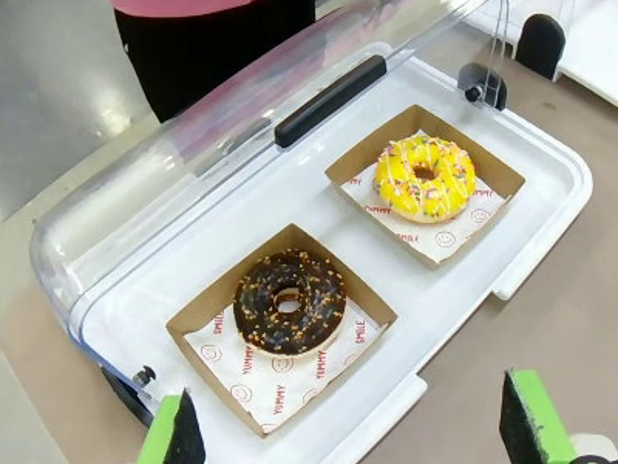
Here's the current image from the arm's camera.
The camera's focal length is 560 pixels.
Give the depth of the point at (42, 279) relative to the camera. (Unit: inches) Use a full sentence.
Answer:
The point at (42, 279) appears at a camera distance of 13.1 in.
What's the straight distance from the point at (42, 279) over to the point at (496, 317) (inches)? Use a full sentence.
Answer:
The real-world distance between the point at (42, 279) and the point at (496, 317) is approximately 14.2 in.
Estimate the true distance between the point at (336, 226) and the point at (575, 156). (Unit: inches) Use a full sentence.
Answer:
The segment joining the point at (336, 226) and the point at (575, 156) has a length of 9.8 in.
please estimate depth for the point at (496, 317)
(Unit: inches) Use a full sentence.
Answer:
The camera sees the point at (496, 317) at a depth of 18.1 in.
